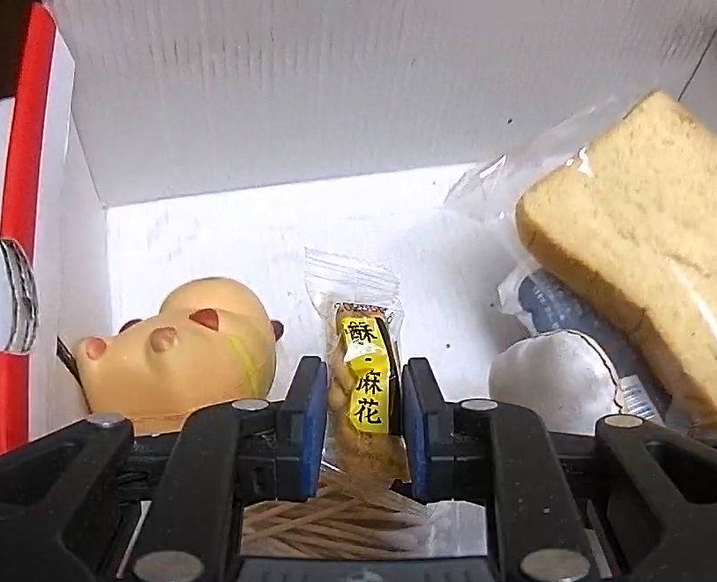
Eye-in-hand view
is the red-edged white cardboard box at [272, 70] behind point [645, 514] depth-wise
(yes/no)
=> yes
I want to know how far the fried-dough-twist snack packet at [361, 378] is from the camera. Use cm. Roughly is fine.
=> Somewhere near 15 cm.
What is the distance between the fried-dough-twist snack packet at [361, 378] and point [21, 101], measured point to point (cm)? Roughly is fine.
=> It comes to 11 cm.
Work out how much farther point [77, 196] lies from the camera than point [556, 580] does. Use cm. Roughly is fine.
=> The gap is 15 cm.
how far away is point [595, 63] from the camera in this shot
Use cm. Roughly is fine.
=> It's 26 cm away.
